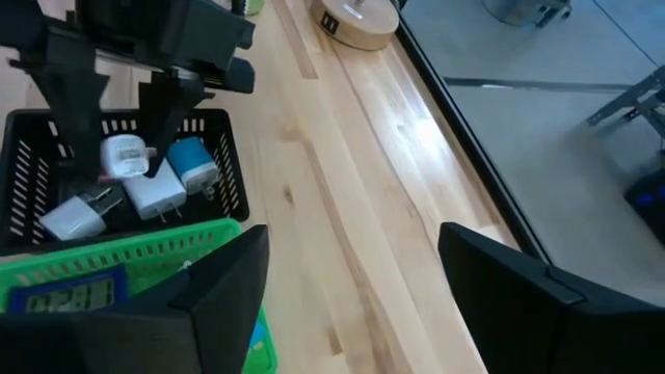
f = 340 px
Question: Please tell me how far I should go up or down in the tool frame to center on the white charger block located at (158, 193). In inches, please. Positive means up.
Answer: -1.9

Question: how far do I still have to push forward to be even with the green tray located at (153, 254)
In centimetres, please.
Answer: 11.5

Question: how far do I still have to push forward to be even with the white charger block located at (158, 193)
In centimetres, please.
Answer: 15.7

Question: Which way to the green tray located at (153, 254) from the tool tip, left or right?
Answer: left

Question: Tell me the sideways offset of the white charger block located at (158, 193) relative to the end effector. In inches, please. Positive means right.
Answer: -5.9

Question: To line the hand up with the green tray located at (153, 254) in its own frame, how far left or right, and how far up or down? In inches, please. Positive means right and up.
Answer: (-5.5, -3.0)

